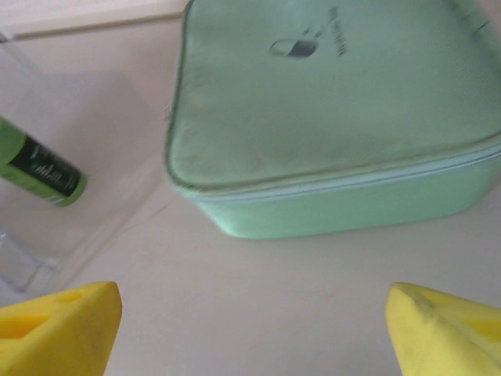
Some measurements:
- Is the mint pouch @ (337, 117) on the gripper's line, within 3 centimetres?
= no
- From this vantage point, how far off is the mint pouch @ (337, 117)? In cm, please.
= 19.2
